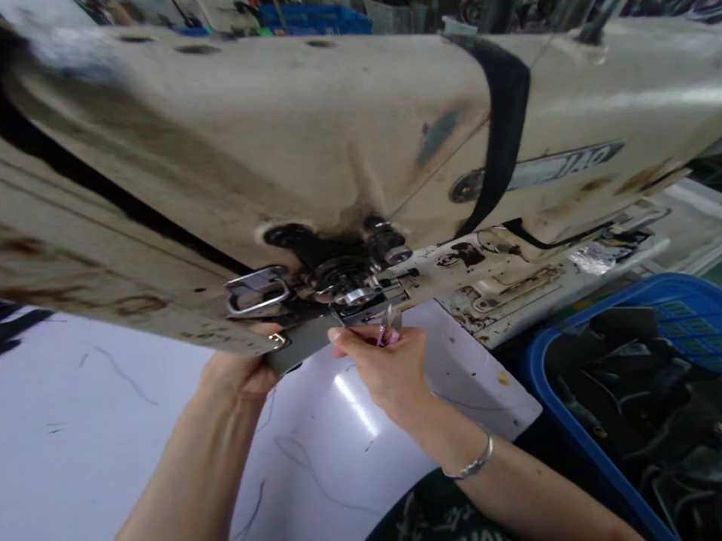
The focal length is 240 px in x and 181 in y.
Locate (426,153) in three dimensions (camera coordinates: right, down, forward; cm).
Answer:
(2.1, -5.3, 7.7)

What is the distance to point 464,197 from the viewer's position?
0.102 metres

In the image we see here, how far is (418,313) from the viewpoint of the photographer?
0.396 metres

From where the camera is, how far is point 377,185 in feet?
0.278

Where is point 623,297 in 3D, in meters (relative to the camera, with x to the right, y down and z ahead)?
(0.474, 0.069, 0.320)

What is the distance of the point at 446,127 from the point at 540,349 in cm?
41.9

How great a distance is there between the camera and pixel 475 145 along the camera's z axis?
0.258 ft

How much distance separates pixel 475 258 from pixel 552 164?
20.9cm

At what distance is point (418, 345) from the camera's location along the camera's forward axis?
0.728 ft

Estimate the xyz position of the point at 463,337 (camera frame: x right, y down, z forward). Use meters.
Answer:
(0.165, 0.148, 0.358)

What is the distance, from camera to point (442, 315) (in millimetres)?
387

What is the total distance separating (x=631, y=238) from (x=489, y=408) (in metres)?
0.573

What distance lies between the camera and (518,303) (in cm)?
37.9

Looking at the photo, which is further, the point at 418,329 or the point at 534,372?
the point at 534,372

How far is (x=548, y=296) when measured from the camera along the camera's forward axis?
37.9 centimetres

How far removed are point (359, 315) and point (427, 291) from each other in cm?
9.0

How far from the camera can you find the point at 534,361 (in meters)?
0.306

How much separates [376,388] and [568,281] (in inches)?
17.78

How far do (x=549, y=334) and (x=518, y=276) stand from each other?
142mm
